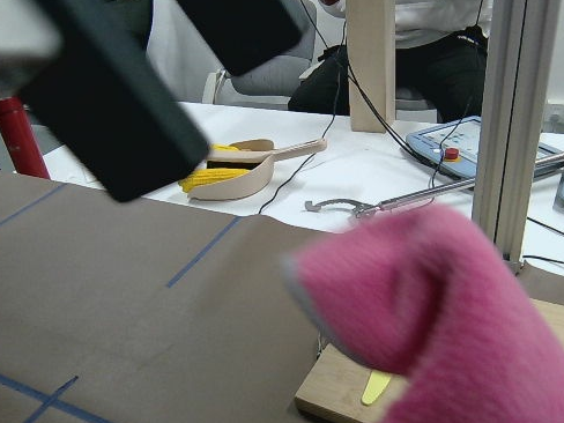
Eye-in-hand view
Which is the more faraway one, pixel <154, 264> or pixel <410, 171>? pixel <410, 171>
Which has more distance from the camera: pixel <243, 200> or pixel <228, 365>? pixel <243, 200>
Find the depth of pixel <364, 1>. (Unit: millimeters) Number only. 1223
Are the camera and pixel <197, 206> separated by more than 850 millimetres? yep
